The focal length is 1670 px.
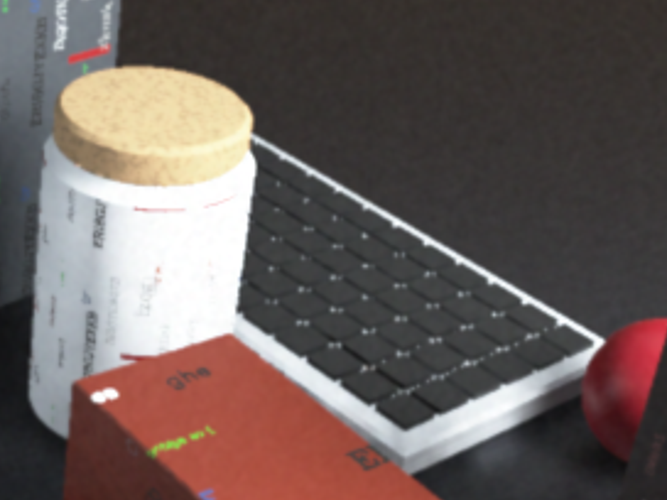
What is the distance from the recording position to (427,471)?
25.01 inches

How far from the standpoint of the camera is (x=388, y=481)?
0.502 meters

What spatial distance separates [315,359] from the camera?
660mm

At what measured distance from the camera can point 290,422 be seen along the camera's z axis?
520 millimetres

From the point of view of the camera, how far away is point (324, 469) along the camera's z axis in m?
0.502

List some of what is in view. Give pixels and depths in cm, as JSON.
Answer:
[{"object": "jar", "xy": [136, 226], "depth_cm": 55.9}]
